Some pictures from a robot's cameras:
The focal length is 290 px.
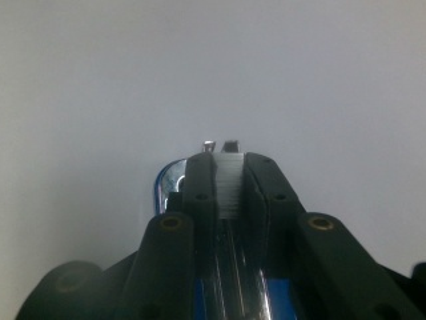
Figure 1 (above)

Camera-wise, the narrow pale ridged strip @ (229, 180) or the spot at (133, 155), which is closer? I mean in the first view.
narrow pale ridged strip @ (229, 180)

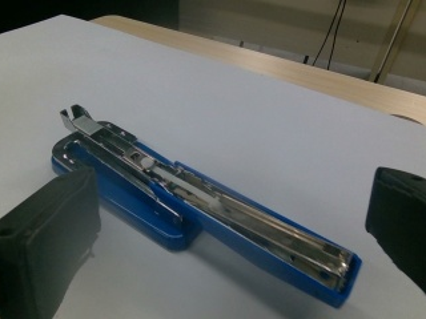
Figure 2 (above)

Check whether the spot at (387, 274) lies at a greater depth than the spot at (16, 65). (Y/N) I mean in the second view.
N

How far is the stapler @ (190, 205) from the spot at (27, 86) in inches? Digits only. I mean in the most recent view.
10.6

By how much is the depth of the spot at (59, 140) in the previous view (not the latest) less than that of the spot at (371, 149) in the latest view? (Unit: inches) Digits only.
3.4

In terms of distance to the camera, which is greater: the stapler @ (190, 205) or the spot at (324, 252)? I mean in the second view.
stapler @ (190, 205)

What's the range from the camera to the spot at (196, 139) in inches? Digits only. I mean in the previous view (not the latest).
6.3

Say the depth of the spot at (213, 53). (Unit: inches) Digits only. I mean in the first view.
7.3

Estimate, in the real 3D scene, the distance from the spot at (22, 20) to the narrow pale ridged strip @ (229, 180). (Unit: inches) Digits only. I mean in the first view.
7.2

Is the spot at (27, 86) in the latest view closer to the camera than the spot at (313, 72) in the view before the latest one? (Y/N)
N

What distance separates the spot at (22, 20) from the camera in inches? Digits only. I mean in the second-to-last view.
7.1

